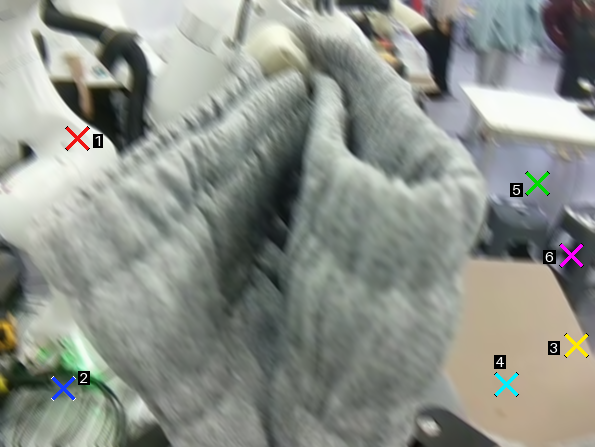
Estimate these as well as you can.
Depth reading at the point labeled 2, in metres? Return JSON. {"result_m": 0.732}
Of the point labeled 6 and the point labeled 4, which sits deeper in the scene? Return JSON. {"result": "point labeled 6"}
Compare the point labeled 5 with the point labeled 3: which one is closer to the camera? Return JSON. {"result": "point labeled 3"}
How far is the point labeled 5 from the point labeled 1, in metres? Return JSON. {"result_m": 3.131}
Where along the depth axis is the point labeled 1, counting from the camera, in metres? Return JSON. {"result_m": 0.710}
